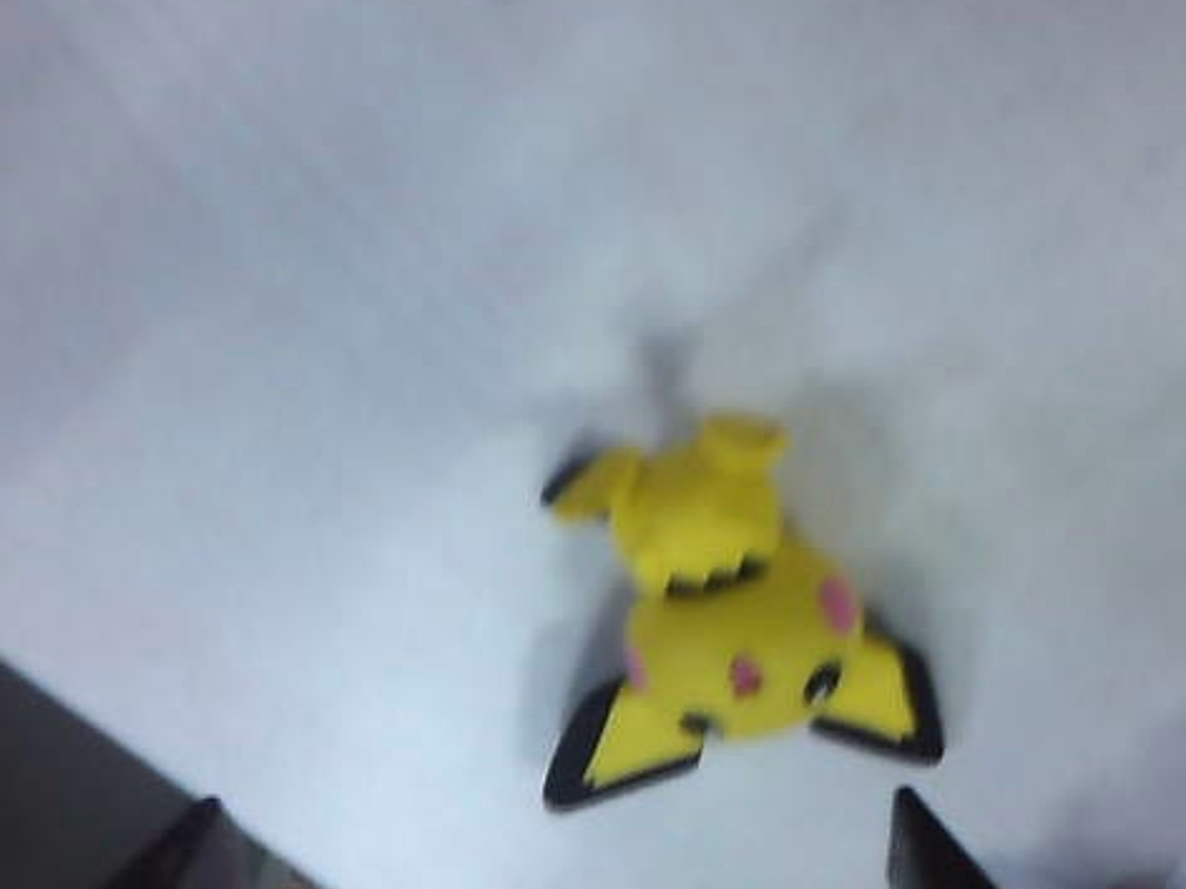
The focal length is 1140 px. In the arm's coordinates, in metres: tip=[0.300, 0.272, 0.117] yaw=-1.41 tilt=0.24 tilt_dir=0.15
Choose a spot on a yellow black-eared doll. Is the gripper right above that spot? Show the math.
Yellow black-eared doll: pixel (727, 606)
Spot straight below the gripper: (620, 481)
Gap right in the picture ≈ 0.015 m
Gap up in the picture ≈ -0.014 m
Picture right, in the arm's axes = (cos(yaw), sin(yaw)) = (cos(-1.41), sin(-1.41)) = (0.160, -0.987)
Picture up, in the arm's axes = (-sin(yaw), cos(yaw)) = (0.987, 0.160)
Move = gap right * picture right + gap up * picture up = 0.015 * (0.160, -0.987) + (-0.014) * (0.987, 0.160) = (-0.011, -0.017) m
New position = tip + move = (0.300, 0.272) + (-0.011, -0.017) = (0.289, 0.255) m
Length of the move = sqrt((-0.011)^2 + (-0.017)^2) = 0.02025 m
Lined up (within 0.02 m)? 0.02025 >= 0.02, so no
